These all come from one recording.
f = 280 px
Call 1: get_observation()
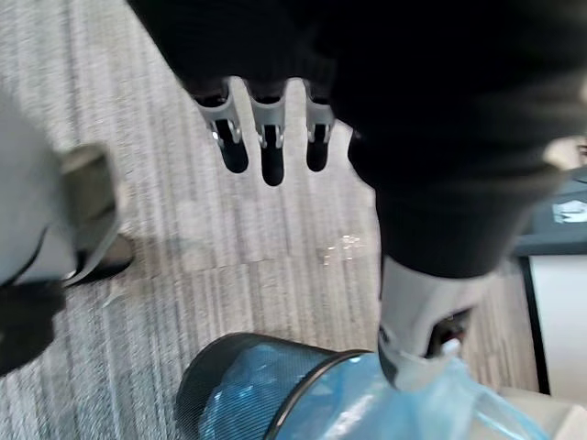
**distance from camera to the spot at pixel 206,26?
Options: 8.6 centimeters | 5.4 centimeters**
5.4 centimeters

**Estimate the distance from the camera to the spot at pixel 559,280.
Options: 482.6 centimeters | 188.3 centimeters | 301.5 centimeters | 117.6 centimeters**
117.6 centimeters

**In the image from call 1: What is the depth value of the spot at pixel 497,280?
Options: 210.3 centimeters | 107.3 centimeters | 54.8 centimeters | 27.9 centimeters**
107.3 centimeters

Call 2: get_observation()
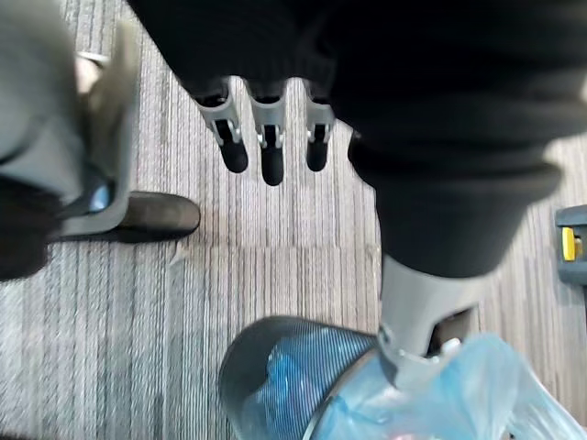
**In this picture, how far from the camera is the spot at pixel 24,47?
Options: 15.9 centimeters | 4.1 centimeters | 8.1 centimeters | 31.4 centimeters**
8.1 centimeters

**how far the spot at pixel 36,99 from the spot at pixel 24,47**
1.8 centimeters

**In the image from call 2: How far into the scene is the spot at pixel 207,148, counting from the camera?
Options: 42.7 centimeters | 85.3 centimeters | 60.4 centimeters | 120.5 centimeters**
42.7 centimeters

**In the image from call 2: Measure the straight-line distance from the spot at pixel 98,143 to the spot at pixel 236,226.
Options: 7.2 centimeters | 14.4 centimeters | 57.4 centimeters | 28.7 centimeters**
28.7 centimeters

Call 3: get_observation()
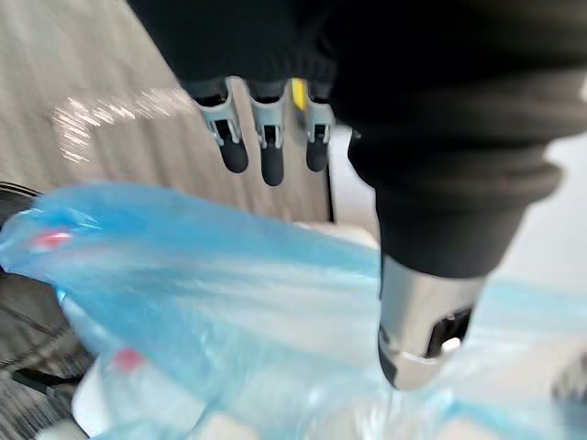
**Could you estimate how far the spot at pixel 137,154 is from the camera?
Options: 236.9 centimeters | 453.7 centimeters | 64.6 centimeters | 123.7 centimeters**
64.6 centimeters

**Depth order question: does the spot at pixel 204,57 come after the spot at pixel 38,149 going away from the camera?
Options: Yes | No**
No

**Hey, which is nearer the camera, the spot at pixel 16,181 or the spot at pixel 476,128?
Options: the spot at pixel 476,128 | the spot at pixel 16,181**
the spot at pixel 476,128

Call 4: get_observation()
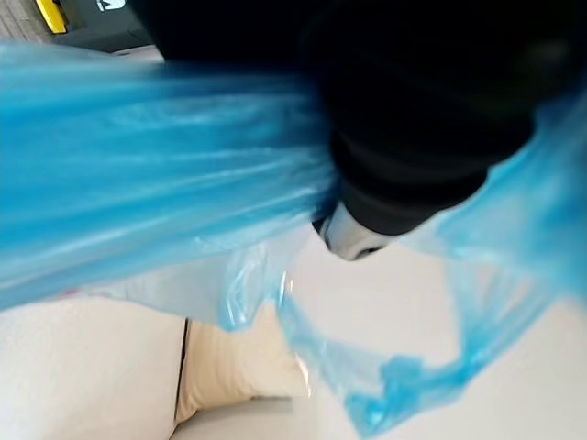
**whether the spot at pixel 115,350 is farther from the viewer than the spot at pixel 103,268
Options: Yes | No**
Yes

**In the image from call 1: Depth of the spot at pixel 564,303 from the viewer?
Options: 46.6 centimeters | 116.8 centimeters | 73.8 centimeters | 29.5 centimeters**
116.8 centimeters

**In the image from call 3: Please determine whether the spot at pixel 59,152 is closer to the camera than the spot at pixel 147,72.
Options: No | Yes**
Yes

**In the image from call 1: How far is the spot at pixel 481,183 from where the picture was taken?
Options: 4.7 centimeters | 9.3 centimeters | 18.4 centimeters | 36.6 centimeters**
4.7 centimeters

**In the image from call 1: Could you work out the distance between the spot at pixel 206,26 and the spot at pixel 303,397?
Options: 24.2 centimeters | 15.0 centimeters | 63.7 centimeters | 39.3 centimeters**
24.2 centimeters

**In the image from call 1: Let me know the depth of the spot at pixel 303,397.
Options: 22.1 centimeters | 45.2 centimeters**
22.1 centimeters

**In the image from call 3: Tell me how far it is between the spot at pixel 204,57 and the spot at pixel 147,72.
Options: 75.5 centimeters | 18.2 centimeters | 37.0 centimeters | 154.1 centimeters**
75.5 centimeters

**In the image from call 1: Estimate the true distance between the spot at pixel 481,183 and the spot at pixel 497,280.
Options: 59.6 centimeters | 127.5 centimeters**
127.5 centimeters

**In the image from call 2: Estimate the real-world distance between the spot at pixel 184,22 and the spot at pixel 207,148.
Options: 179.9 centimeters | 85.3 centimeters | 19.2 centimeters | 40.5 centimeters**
40.5 centimeters

